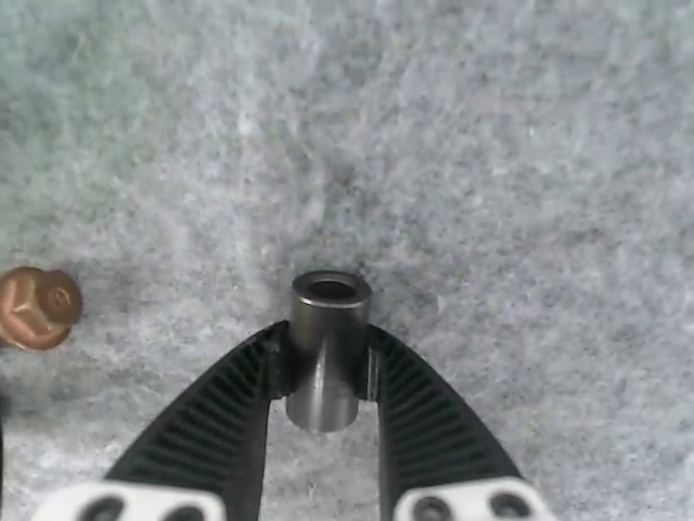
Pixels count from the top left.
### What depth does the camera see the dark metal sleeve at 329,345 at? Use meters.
Maybe 0.109 meters.

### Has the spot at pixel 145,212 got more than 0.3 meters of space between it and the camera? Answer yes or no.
No

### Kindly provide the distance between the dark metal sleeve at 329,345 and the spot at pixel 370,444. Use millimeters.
It comes to 50 millimeters.

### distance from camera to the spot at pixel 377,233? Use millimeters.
Looks like 118 millimeters.

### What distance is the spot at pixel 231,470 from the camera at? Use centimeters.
Maybe 8.4 centimeters.

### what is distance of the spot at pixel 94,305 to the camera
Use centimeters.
Roughly 12.9 centimeters from the viewpoint.

